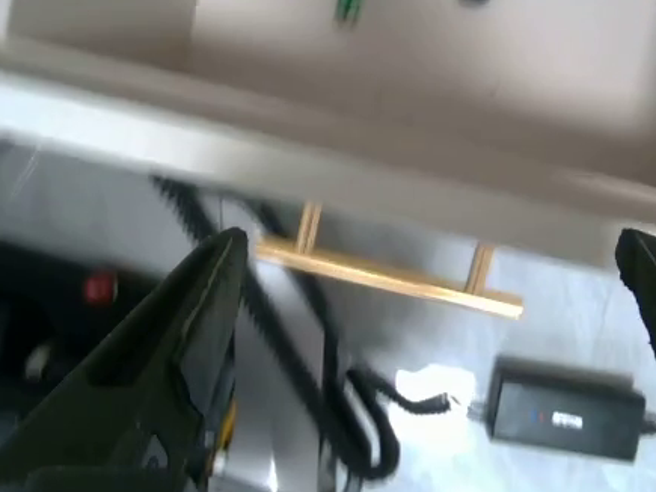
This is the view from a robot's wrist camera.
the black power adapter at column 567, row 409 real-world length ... 228 millimeters.
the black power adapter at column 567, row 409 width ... 114 millimeters.
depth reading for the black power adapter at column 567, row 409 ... 709 millimeters.
